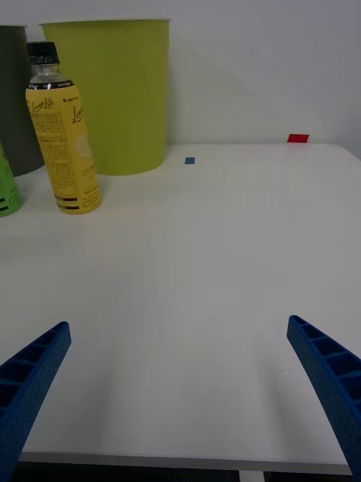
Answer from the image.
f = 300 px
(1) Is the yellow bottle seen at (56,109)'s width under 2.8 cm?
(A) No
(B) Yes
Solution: (A)
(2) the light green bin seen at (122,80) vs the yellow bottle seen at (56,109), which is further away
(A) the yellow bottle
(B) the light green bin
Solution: (B)
